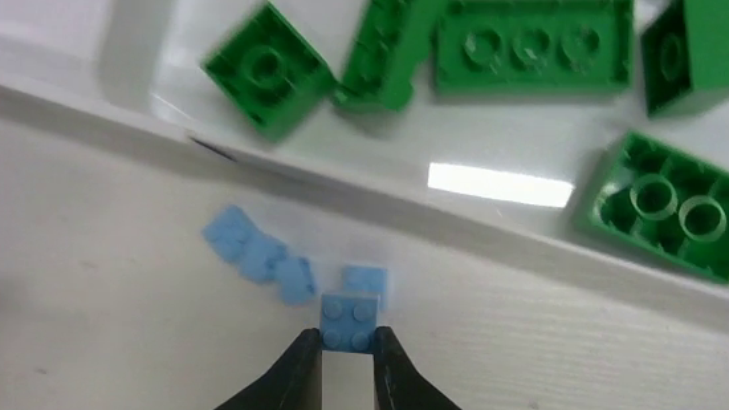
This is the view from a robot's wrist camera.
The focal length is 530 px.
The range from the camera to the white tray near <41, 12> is 21 cm.
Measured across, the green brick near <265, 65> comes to 3 cm.
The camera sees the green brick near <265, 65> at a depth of 18 cm.
